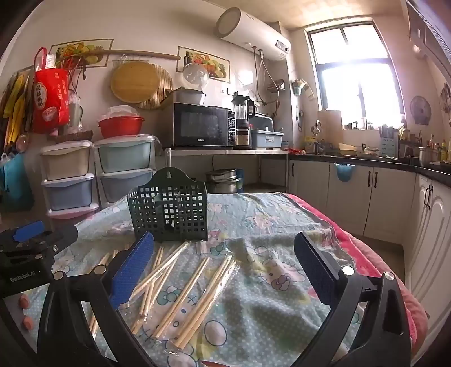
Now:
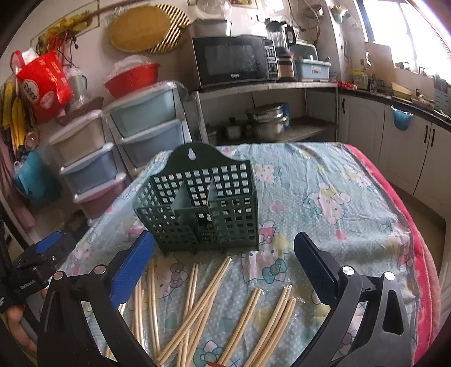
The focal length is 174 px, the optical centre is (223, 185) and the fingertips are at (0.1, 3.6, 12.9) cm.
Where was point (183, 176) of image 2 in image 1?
[160, 190]
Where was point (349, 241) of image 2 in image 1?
[275, 234]
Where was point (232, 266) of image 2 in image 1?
[188, 247]
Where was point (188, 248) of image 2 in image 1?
[157, 238]
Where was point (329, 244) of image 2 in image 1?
[259, 236]
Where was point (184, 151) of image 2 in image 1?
[164, 173]
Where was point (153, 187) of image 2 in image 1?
[138, 195]
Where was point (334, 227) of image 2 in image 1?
[264, 230]
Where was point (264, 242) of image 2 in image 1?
[211, 237]
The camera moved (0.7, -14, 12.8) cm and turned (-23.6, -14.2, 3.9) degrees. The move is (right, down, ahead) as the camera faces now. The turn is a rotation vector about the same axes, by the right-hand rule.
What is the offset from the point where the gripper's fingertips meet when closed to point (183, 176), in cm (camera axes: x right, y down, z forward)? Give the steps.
Same point in image 1: (160, 190)
Lens distortion: small
With the camera's turn undone = (160, 190) rotated by (23.6, 14.2, -3.9) degrees = (201, 119)
Shift in y = 119 − 176 = -57 px
Pixels from centre = 119 − 185 = -66 px
Depth = (focal length × move down − pixels from centre × move ahead) ÷ shift = (174 × (-14) − (-66) × 12.8) ÷ (-57) = (-2436 − (-844.8)) ÷ (-57) = -1591.2 ÷ (-57) = 27.9 cm
Right of the camera ≈ -6.7 cm
Down from the camera ≈ -1.5 cm
From the fingertips = (right, down, depth) − fingertips = (-6.7, -1.5, 27.9) − (0.1, 3.6, 12.9) = (-6.8, -5.1, 15.0) cm
Between the fingers? no
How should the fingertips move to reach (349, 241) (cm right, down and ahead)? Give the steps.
Same point in image 1: (275, 234)
Lens distortion: too large to triangulate
Depth ≈ 21.3 cm
Right of the camera ≈ 20.1 cm
Down from the camera ≈ 8.9 cm
From the fingertips = (right, down, depth) − fingertips = (20.1, 8.9, 21.3) − (0.1, 3.6, 12.9) = (20.0, 5.3, 8.4) cm
Between the fingers? no
